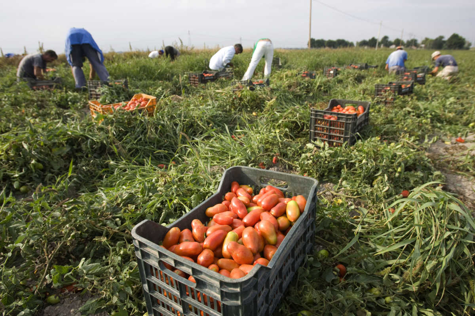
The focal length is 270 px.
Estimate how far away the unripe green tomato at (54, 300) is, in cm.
160.3
